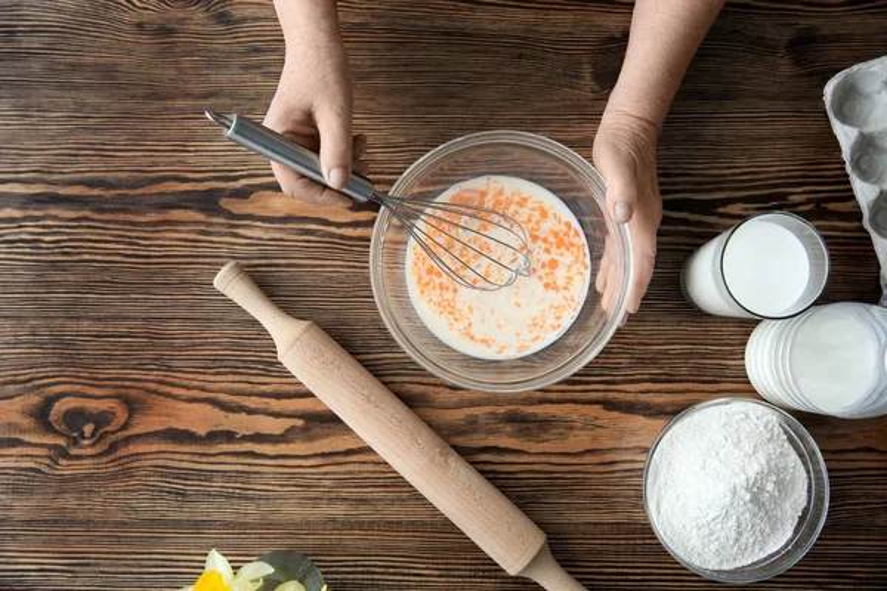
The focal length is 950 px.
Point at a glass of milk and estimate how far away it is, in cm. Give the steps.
Pixel: (759, 269)
Edges: (682, 287), (827, 251)
Size in pixels = √((827 − 682)² + (287 − 251)²) = 149 px
Actual size ≈ 11.1 cm
Distance from the camera = focal length × actual size ÷ size in pixels = 950 × 11.1 ÷ 149 = 70.8 cm
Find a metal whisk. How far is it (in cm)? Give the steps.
Pixel: (416, 214)
Edges: (206, 114), (528, 271)
Size in pixels = √((528 − 206)² + (271 − 114)²) = 358 px
Actual size ≈ 28.4 cm
Distance from the camera = focal length × actual size ÷ size in pixels = 950 × 28.4 ÷ 358 = 75.4 cm
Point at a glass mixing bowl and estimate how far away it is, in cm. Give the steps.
Pixel: (541, 173)
Edges: (488, 389), (518, 132)
Size in pixels = √((518 − 488)² + (389 − 132)²) = 259 px
Actual size ≈ 20.7 cm
Distance from the camera = focal length × actual size ÷ size in pixels = 950 × 20.7 ÷ 259 = 75.9 cm
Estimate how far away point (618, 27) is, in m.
0.77
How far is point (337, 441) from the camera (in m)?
0.76
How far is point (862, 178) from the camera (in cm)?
75.0
